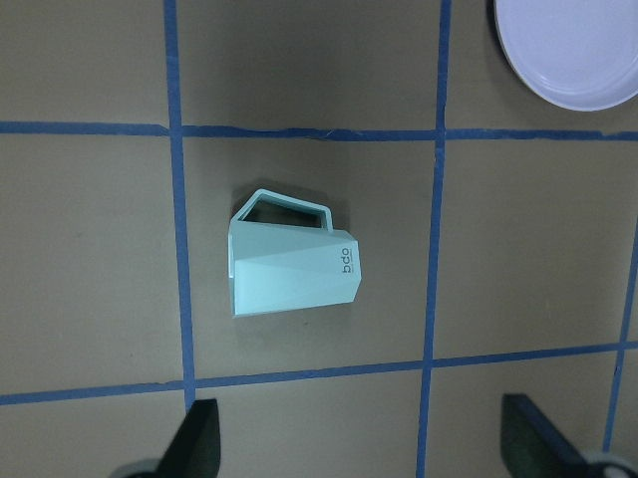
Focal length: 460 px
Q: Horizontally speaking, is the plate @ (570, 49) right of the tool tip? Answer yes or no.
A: yes
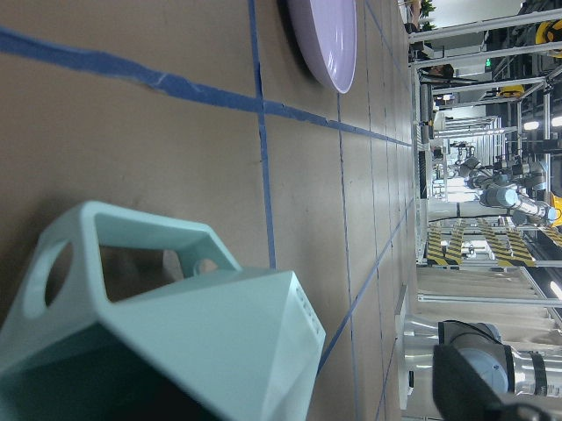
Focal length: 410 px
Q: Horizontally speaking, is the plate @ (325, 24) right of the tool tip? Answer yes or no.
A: yes
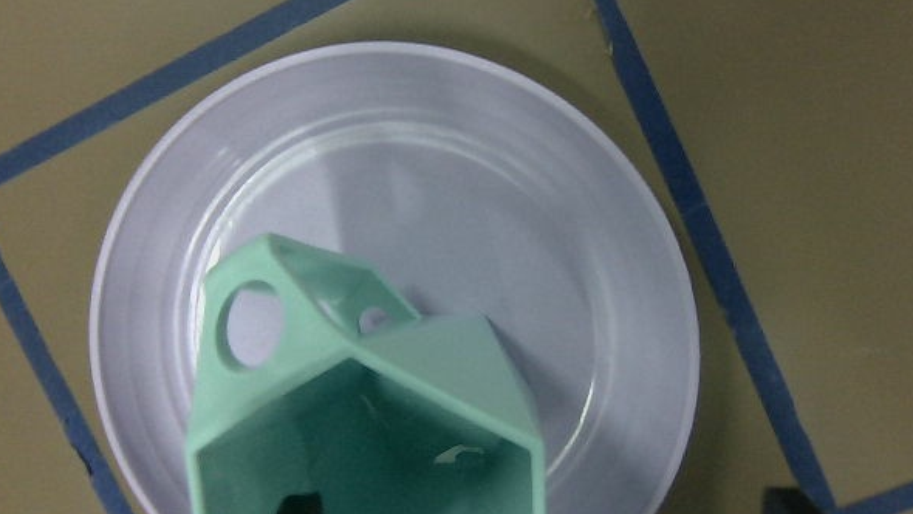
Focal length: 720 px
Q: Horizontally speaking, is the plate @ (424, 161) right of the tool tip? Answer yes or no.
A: no
